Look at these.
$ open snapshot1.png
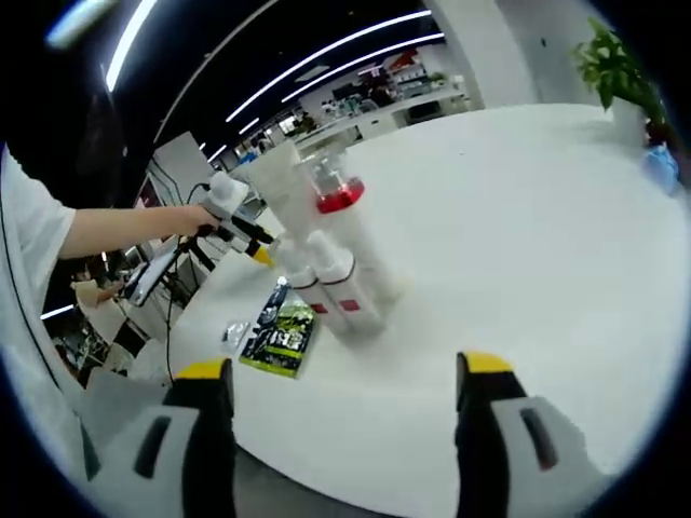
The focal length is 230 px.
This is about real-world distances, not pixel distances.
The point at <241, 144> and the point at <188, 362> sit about 219.9 inches from each other.
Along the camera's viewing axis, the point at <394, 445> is 4.8 inches out.
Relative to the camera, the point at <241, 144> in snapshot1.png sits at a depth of 179.2 inches.
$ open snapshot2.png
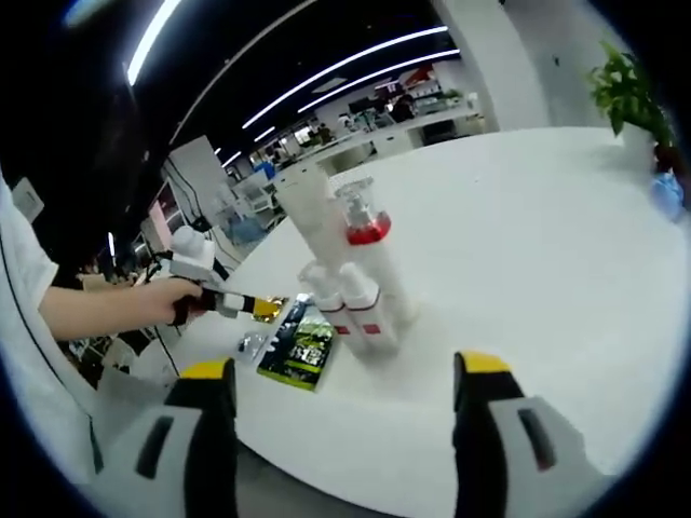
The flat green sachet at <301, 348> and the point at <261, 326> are 4.8 inches apart.
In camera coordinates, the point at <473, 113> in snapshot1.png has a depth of 27.4 inches.
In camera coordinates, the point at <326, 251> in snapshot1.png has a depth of 6.5 inches.
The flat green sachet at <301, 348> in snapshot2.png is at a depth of 11.3 inches.
